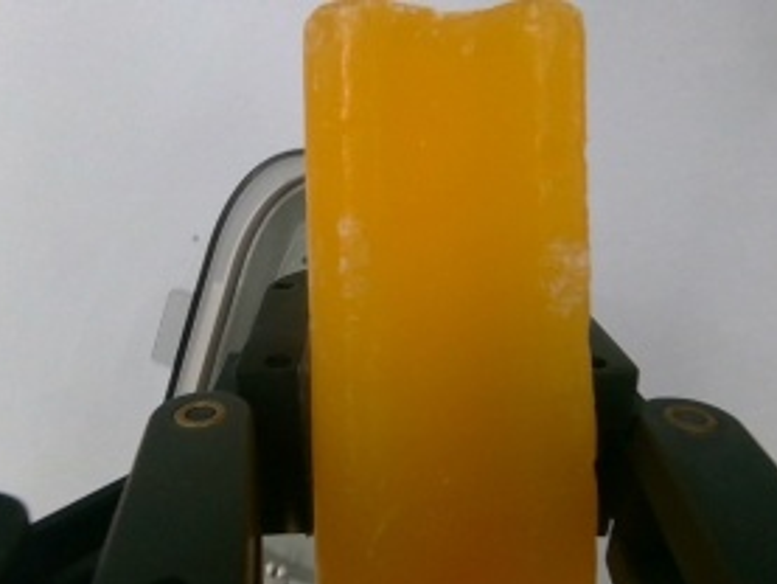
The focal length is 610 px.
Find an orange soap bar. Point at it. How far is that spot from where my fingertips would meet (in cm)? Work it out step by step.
Where the fingertips would meet: at (397, 310), depth: about 10.8 cm
Orange soap bar: at (455, 487), depth: about 7.4 cm
Ahead = object depth - fingertip depth = 7.4 - 10.8 = -3.4 cm
Right of the fingertips: about 0.6 cm
Down from the fingertips: about 2.3 cm
Straight-line distance = sqrt(ahead^2 + right^2 + down^2) = sqrt((-3.4)^2 + 0.6^2 + 2.3^2) = 4.1 cm
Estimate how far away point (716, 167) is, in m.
0.218
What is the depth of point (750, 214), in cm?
21.5
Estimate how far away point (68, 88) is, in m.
0.246
